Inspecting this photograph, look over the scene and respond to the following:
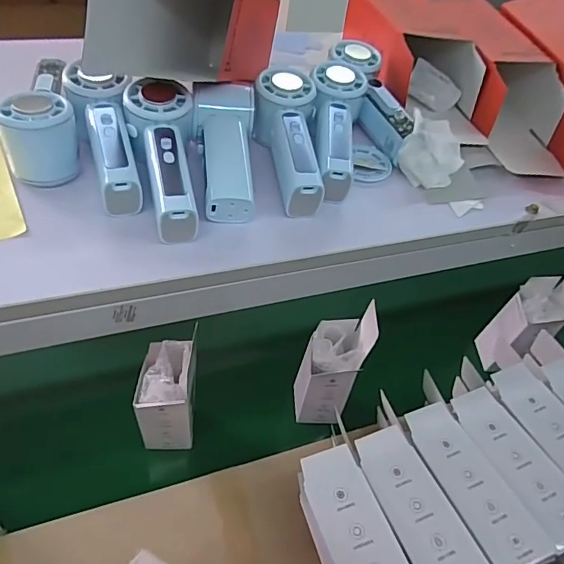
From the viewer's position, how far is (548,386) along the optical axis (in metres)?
0.663

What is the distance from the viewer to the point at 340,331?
691 mm

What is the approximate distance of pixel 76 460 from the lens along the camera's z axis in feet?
2.622

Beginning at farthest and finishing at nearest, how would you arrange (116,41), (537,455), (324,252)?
(537,455), (324,252), (116,41)

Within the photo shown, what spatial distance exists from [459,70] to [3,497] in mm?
897

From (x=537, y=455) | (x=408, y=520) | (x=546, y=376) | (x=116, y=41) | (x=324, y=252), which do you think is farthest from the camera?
(x=546, y=376)

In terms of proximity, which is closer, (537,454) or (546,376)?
(537,454)

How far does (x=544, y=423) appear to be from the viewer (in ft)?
2.037

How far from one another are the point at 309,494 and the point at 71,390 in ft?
1.628

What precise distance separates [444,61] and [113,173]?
0.403m

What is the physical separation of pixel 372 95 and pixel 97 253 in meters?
0.316

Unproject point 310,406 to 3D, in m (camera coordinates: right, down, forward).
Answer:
(0.045, 0.199, 0.761)

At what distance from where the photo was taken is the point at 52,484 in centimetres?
78.0

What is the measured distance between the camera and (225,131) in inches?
17.16

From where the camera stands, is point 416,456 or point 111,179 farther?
point 416,456

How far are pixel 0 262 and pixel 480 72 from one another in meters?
0.495

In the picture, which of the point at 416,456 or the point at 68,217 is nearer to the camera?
the point at 68,217

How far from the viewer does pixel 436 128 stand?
500 mm

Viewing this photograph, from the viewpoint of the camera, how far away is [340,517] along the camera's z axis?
51.3 centimetres

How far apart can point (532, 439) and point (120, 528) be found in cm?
55.8

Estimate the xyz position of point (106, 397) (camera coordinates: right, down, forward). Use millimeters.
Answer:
(-309, 205, 830)

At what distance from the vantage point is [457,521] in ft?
1.704

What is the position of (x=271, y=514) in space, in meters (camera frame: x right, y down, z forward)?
(-0.016, 0.342, 0.701)
